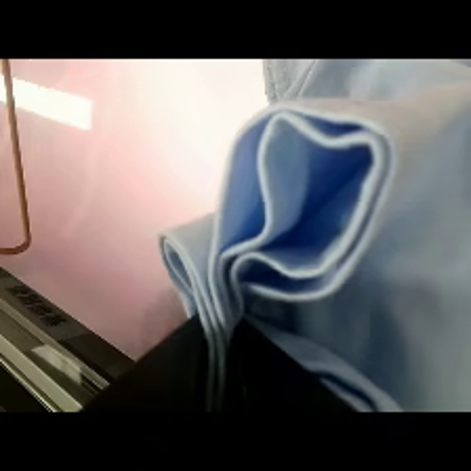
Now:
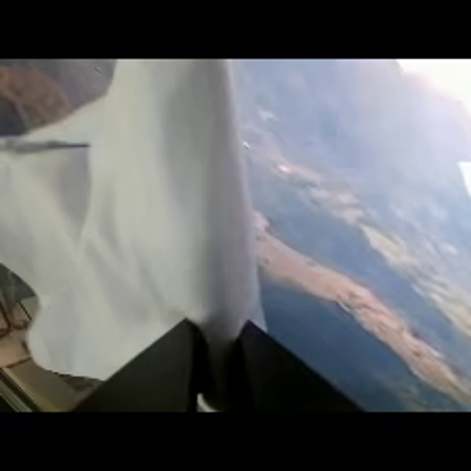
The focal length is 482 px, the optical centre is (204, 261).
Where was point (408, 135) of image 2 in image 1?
out of view
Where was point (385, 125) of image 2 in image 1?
out of view
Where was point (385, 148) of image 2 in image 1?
out of view
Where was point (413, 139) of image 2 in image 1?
out of view
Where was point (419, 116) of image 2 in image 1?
out of view
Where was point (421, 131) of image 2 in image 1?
out of view
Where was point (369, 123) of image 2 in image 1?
out of view
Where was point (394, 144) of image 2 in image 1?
out of view
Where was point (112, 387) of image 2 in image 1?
on the gripper
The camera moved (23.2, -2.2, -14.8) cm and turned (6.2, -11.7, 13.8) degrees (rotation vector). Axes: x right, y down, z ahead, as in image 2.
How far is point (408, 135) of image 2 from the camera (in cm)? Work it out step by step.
In image 1: out of view, so can't triangulate
Estimated depth ≈ 16.4 cm
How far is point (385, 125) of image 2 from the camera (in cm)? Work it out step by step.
In image 1: out of view, so can't triangulate
Estimated depth ≈ 17.0 cm
